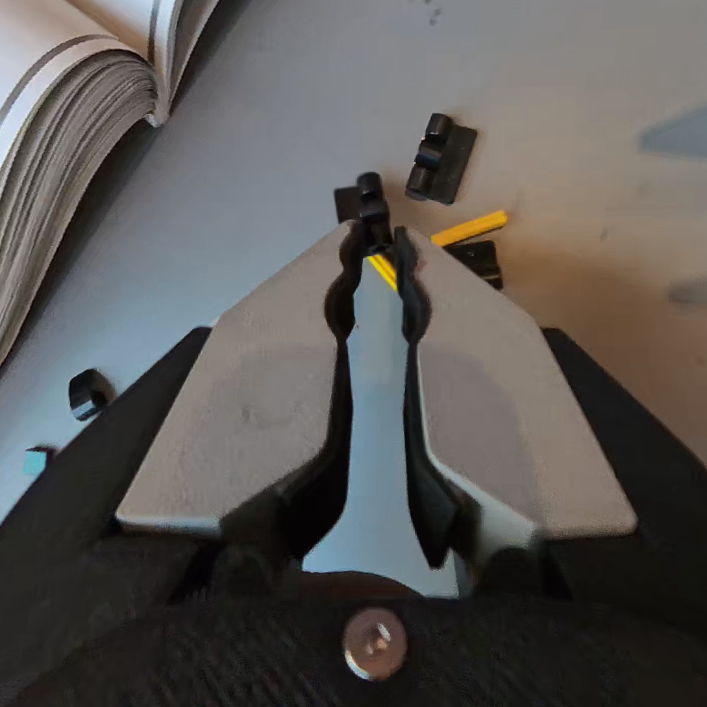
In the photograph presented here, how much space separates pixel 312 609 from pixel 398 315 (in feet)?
0.373

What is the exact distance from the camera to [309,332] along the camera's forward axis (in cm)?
9.5

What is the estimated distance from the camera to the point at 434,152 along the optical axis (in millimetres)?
148

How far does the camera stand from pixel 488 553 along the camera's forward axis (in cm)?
7.2

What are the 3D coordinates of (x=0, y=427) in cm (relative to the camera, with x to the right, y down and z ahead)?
(-11.8, 2.2, 18.9)

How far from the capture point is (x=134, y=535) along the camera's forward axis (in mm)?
69

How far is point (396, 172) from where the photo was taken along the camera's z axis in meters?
0.158

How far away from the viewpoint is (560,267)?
153mm

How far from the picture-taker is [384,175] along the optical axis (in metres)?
0.159

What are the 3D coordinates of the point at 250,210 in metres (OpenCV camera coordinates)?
(-0.033, -0.048, 0.167)

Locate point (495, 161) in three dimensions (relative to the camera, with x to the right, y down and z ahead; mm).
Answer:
(44, -61, 152)

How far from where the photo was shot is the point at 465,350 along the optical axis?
0.090m

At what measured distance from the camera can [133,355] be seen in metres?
0.179
